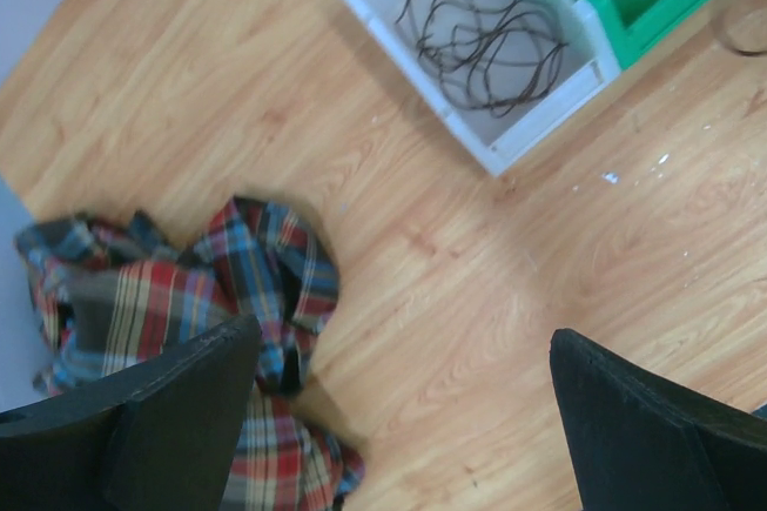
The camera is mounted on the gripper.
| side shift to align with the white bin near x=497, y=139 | 6.7 cm to the right |
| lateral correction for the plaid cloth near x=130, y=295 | 22.6 cm to the left |
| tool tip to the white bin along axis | 24.3 cm |
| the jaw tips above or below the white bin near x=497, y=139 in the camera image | below |
